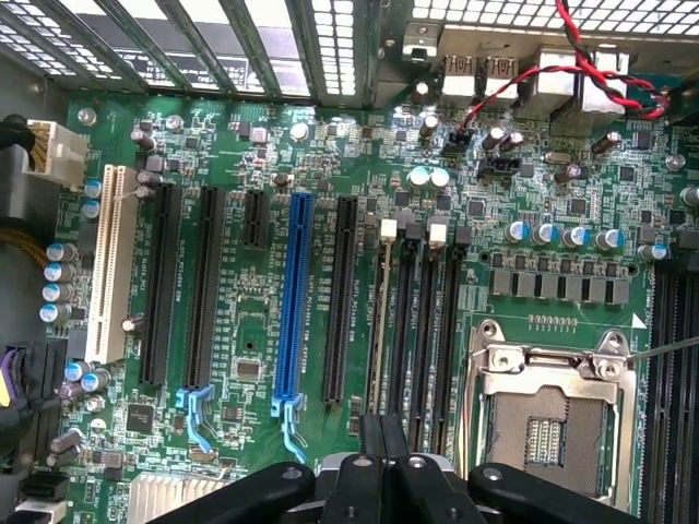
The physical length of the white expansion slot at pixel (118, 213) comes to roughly 8.5 cm.
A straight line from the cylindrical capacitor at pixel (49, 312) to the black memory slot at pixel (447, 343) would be 17.7 cm long.
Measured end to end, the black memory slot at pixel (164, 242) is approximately 8.9 cm.
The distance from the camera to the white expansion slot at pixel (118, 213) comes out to 18.4 cm.
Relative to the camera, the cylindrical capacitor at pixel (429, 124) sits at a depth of 18.6 cm.
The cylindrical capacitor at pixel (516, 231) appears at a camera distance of 18.8 cm.
